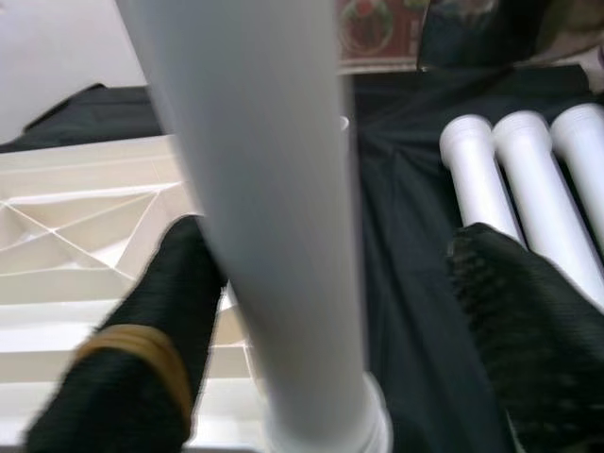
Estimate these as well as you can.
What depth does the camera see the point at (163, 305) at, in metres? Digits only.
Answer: 0.063
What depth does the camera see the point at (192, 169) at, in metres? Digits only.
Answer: 0.068
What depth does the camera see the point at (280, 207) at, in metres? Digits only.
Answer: 0.069
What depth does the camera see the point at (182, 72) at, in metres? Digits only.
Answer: 0.058
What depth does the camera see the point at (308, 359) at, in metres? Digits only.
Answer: 0.088
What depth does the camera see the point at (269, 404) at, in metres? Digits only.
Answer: 0.101
